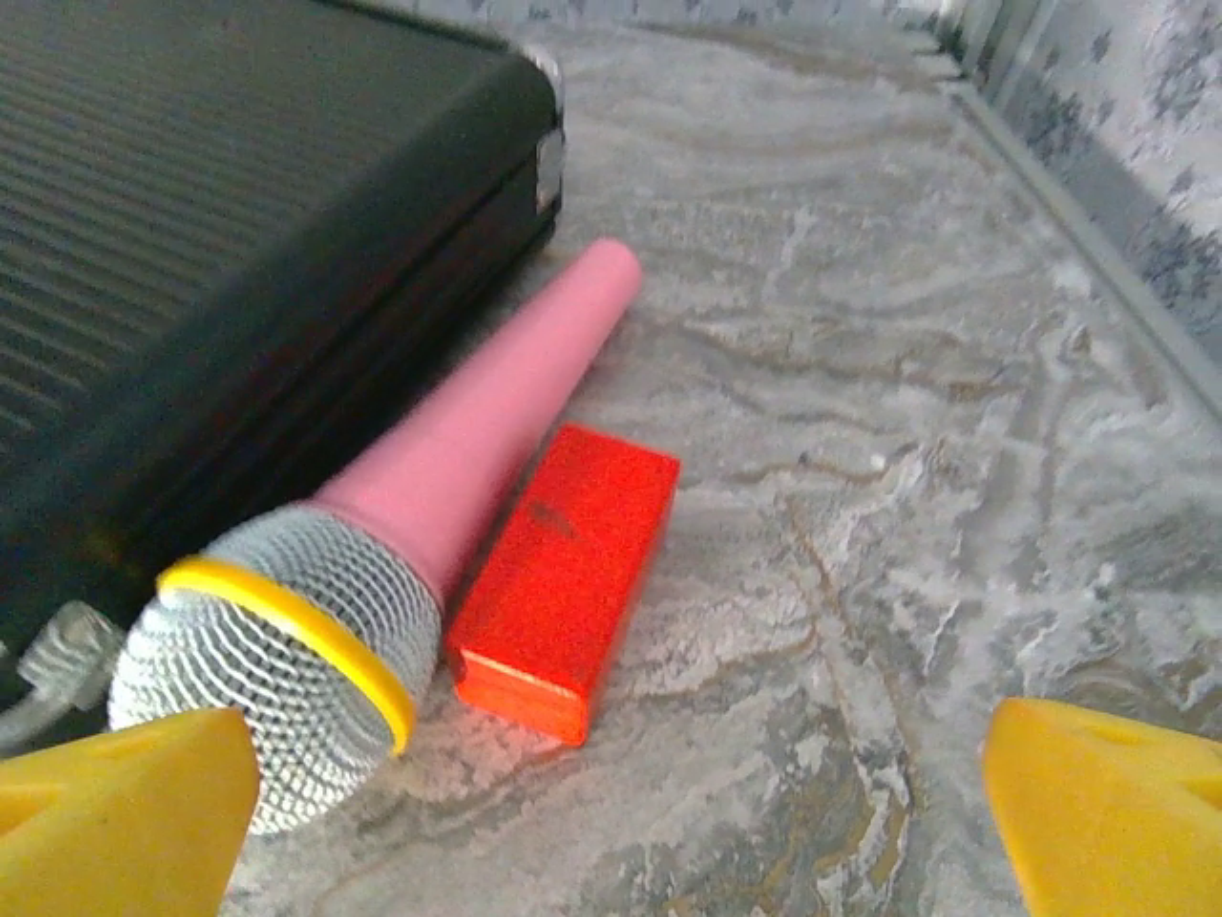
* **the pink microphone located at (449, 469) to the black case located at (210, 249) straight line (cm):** 6.4
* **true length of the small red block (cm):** 6.5
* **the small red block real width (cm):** 3.0
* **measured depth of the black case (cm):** 14.7
